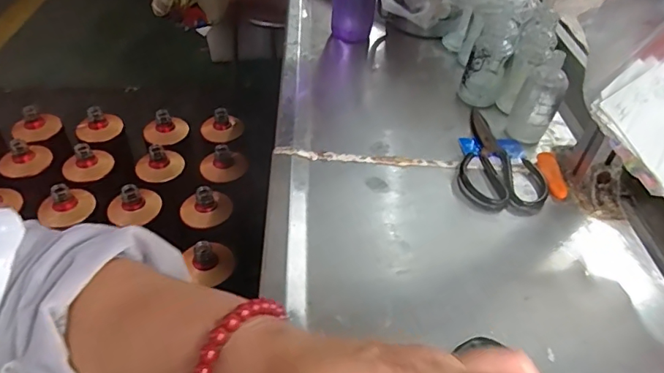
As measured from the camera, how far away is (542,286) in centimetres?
64.8

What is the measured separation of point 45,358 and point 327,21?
0.74 m

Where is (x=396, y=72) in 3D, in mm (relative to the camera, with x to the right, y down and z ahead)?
(119, -209, 890)

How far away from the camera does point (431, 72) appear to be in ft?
2.88

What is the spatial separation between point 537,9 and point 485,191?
0.36m

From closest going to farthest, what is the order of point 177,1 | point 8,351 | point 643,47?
point 8,351
point 643,47
point 177,1

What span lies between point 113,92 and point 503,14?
138.7 cm

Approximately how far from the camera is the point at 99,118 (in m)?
0.88

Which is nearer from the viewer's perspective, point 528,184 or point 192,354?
point 192,354

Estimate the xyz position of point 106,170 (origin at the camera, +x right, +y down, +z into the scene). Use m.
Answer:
(-0.382, -0.027, 0.821)

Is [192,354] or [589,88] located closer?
[192,354]

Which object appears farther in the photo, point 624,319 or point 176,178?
point 176,178

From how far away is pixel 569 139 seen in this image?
69.6 centimetres

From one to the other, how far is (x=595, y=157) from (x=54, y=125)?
0.89 m

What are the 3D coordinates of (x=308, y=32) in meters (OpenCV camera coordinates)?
(-0.042, -0.274, 0.864)

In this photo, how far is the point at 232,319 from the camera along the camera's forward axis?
21.2cm

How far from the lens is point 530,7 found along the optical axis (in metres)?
0.77

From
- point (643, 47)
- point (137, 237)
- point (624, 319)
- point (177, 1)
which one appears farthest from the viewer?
point (177, 1)

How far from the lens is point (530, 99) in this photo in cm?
68.0

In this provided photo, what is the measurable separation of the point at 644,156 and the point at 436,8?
17.59 inches

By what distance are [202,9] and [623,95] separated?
1.30m

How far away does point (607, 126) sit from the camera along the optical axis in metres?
0.48

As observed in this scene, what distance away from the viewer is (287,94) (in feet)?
2.23
